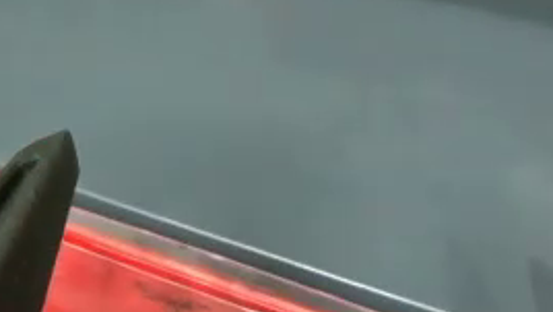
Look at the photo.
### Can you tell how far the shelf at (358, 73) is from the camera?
About 257 millimeters from the camera.

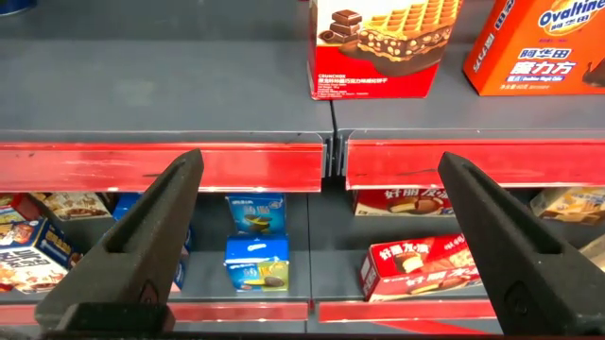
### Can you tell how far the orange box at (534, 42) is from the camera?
About 232 millimeters from the camera.

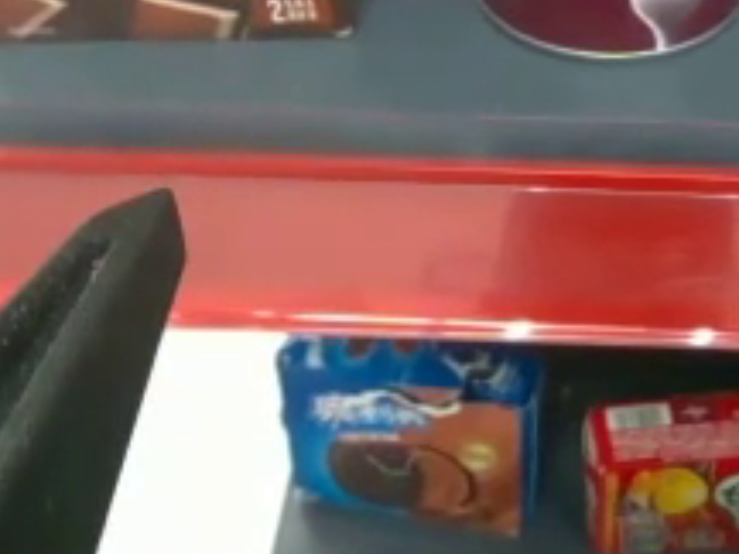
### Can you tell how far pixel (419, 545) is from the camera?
About 619 millimeters from the camera.

